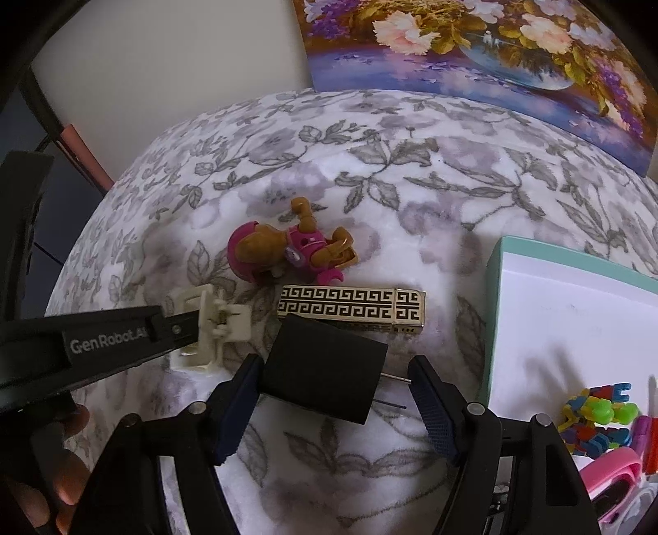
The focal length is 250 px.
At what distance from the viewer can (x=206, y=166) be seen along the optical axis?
27.4cm

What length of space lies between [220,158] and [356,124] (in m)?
0.177

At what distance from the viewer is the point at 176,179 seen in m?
0.285

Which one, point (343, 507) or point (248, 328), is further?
point (248, 328)

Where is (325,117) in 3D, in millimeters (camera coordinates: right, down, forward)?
(-10, -213, 261)

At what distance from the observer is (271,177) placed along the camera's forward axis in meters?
0.201

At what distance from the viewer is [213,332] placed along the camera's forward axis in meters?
0.128

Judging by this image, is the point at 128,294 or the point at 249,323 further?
the point at 128,294

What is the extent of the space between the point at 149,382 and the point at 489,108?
0.473 metres

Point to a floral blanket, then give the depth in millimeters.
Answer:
(411,198), 172 millimeters

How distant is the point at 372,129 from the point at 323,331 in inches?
8.71

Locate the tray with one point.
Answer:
[576,321]

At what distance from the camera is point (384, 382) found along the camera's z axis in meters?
0.124

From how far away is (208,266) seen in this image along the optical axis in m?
0.188

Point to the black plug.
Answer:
[325,371]

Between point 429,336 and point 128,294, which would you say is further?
point 128,294

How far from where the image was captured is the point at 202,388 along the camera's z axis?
143mm

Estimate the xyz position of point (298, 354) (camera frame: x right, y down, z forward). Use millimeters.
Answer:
(-16, 30, 115)

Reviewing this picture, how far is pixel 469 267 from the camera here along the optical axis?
141mm

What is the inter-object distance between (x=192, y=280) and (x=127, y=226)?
219 millimetres
